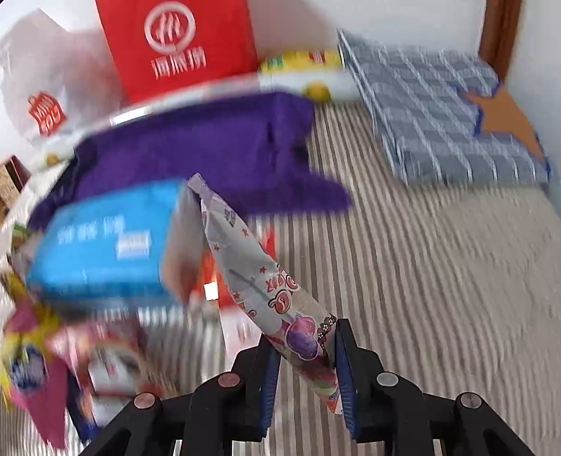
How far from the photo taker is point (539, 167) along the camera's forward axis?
23.5cm

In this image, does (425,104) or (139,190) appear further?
(425,104)

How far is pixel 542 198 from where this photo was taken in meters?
0.231

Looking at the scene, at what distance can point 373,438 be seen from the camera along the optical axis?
58 mm

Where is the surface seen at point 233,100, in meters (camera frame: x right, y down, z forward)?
(-0.068, -0.177, 0.357)

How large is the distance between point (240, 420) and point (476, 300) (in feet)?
0.636

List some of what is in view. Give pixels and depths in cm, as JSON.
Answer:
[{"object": "long pale snack packet", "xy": [261, 281], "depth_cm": 9.5}, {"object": "checked folded cloth", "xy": [438, 109], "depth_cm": 29.7}, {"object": "striped bed", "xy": [447, 281], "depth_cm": 18.5}]

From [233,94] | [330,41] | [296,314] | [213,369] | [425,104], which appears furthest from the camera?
[330,41]

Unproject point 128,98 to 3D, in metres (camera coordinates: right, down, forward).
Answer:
(-0.275, -0.238, 0.411)

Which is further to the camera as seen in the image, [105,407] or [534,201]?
[534,201]

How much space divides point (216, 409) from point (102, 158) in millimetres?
437

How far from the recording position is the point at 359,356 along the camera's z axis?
85mm

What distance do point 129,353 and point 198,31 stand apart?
415 millimetres

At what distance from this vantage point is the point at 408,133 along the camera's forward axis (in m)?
0.254

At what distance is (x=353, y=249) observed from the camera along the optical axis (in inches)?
8.43

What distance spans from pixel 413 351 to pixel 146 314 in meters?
0.198

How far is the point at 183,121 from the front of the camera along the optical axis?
1.215ft

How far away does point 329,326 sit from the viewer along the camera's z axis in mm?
104
